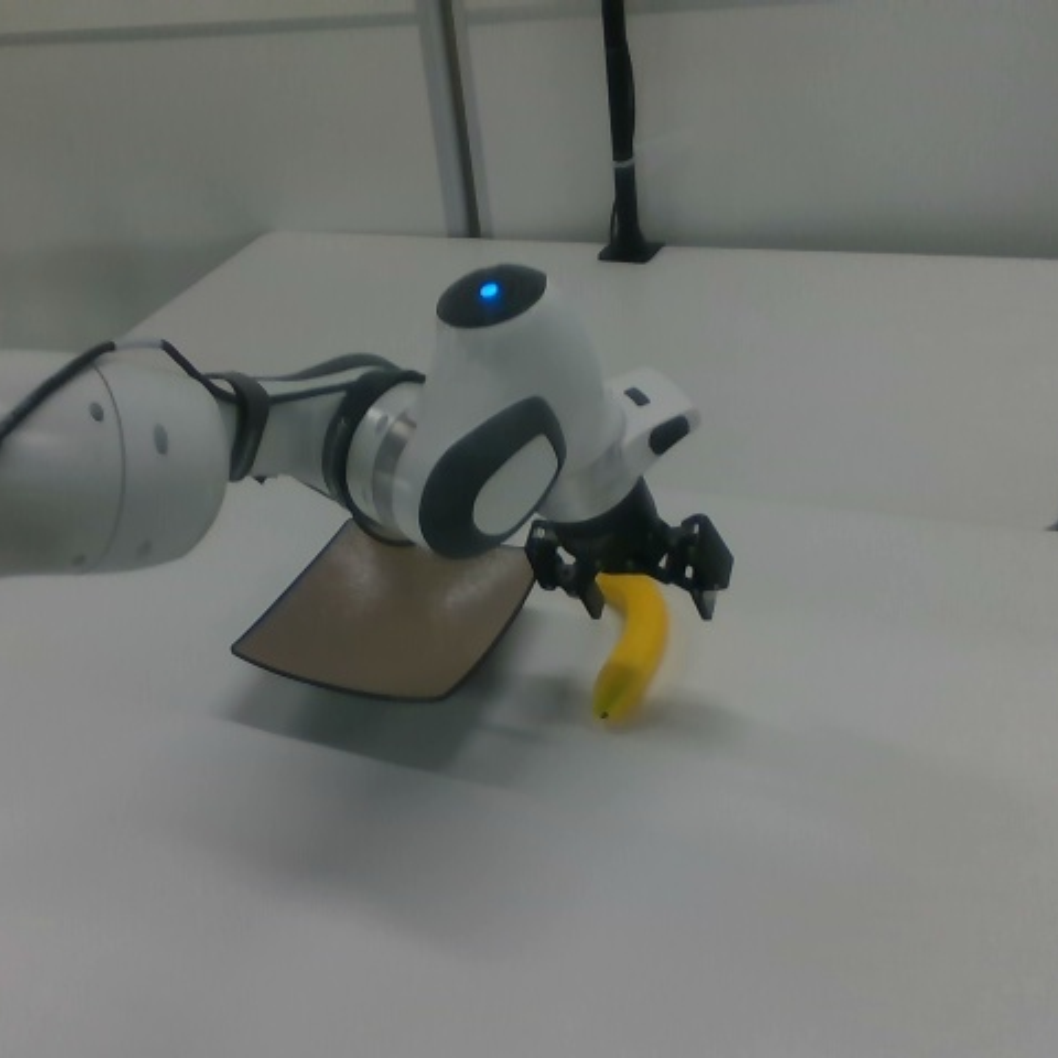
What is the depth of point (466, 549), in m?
0.820
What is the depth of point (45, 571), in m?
0.641
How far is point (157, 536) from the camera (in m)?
0.648
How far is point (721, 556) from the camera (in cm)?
98.5
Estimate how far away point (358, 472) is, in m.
0.832
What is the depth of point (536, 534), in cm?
101.2
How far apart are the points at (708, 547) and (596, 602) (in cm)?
13.1
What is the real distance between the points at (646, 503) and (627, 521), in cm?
2.4
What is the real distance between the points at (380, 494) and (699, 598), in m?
0.303
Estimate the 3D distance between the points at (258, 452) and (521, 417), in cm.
16.4
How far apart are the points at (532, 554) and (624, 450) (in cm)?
15.7
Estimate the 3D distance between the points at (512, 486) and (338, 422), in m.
0.122
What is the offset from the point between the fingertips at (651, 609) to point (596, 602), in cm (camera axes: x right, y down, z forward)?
-4.2, -0.5, 1.3
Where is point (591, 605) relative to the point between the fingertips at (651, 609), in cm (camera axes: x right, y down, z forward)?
-4.6, -0.3, 0.5
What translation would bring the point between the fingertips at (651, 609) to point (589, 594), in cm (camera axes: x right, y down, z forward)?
-4.9, -1.2, 0.1
